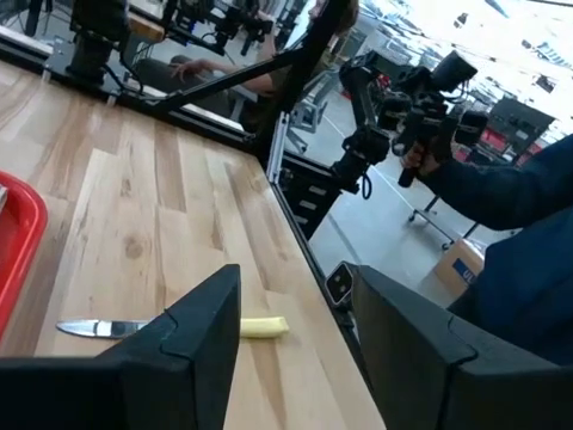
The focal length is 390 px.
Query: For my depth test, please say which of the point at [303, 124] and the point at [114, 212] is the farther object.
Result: The point at [303, 124]
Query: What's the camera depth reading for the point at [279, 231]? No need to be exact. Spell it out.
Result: Six hundred eight millimetres
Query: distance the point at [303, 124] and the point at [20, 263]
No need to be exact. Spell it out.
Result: Three thousand six hundred five millimetres
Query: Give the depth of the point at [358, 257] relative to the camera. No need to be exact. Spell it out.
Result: Two thousand five hundred seventy-five millimetres
